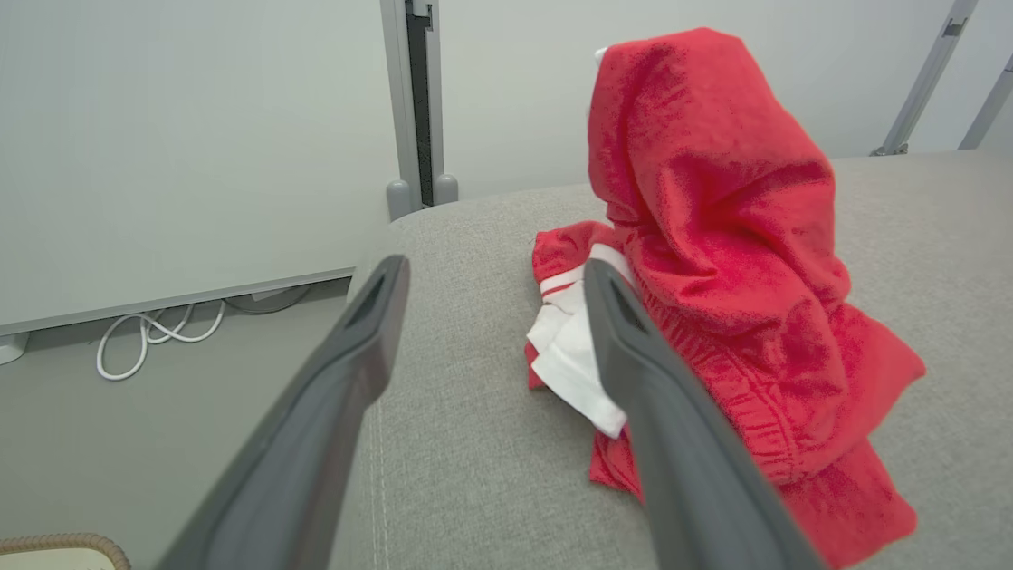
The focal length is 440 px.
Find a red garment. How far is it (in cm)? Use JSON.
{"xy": [710, 173], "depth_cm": 16.8}
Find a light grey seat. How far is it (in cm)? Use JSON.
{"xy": [473, 497], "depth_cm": 22.0}
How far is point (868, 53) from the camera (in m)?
0.87
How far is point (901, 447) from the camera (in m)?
0.23
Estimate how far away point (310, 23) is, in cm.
56.9
